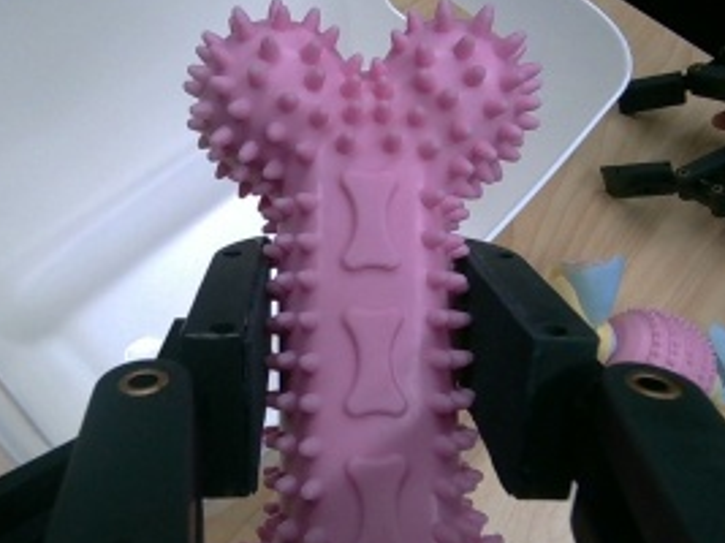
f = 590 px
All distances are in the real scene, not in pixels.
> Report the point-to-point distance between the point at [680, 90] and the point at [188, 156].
roughly 0.319 metres
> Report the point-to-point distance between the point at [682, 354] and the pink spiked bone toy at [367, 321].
roughly 0.257 metres
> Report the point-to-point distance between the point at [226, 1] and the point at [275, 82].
roughly 0.236 metres
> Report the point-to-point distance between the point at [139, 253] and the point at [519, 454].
roughly 0.275 metres
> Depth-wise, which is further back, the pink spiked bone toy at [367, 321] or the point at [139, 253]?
the point at [139, 253]
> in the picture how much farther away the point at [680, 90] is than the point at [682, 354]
roughly 0.110 metres
